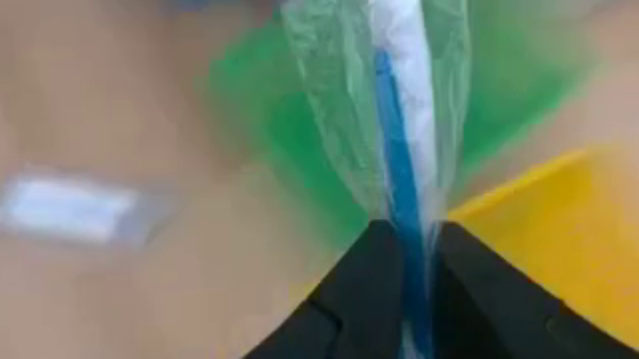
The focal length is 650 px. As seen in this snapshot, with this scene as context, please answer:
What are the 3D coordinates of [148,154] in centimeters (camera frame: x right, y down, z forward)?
(-8.9, -1.4, 34.3)

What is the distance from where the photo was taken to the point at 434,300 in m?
0.093

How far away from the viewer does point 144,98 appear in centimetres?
35.6

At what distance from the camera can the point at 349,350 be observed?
0.211 ft

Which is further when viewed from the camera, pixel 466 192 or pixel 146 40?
pixel 146 40

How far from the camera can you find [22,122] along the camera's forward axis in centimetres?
34.8

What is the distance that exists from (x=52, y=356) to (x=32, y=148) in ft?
0.351

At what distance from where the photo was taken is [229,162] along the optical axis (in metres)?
0.343

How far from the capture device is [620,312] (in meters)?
0.302

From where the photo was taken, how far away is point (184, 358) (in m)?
0.304

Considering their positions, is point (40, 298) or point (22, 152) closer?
point (40, 298)

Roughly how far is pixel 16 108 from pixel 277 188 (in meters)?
0.146

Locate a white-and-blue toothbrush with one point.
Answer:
(399, 72)

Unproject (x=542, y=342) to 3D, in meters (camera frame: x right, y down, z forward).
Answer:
(0.023, 0.016, 0.065)

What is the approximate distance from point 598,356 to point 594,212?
0.266m

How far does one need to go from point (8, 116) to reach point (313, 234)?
0.173 metres

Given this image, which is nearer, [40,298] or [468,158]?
[40,298]

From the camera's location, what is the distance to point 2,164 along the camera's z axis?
338 millimetres

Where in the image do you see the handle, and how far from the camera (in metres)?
(411,242), 0.095 metres
